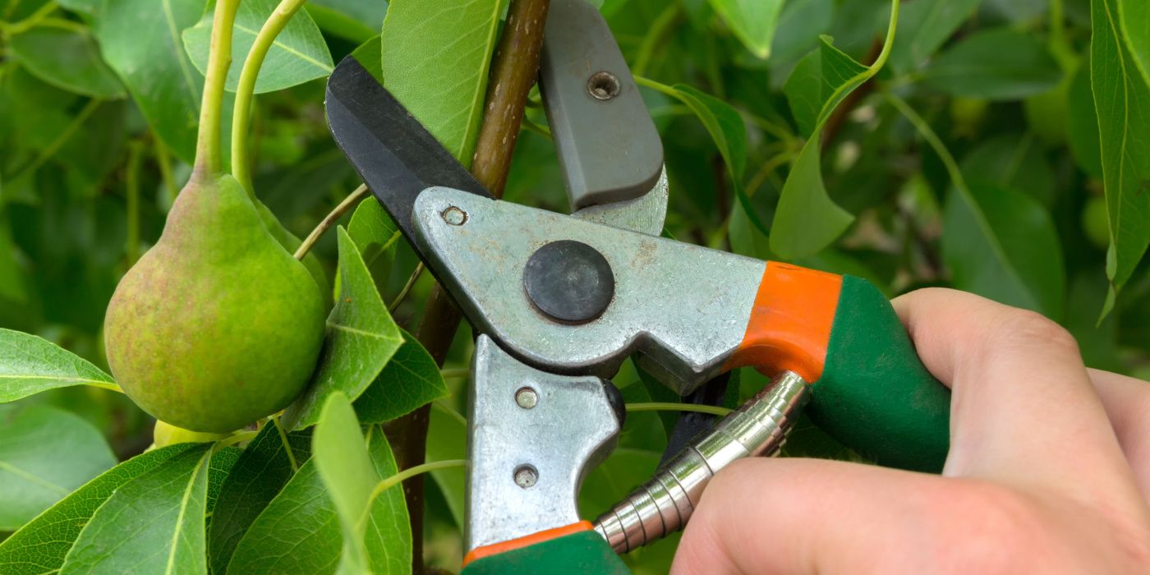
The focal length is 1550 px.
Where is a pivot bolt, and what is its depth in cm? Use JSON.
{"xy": [569, 282], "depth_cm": 23.1}
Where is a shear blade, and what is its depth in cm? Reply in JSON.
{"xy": [388, 144], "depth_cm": 23.6}
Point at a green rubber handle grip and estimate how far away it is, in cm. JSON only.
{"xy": [879, 387], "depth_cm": 23.1}
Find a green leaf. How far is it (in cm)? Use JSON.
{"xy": [350, 339], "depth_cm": 21.9}
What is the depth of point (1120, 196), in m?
0.253
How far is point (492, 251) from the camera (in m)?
0.232
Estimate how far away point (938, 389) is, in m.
0.235
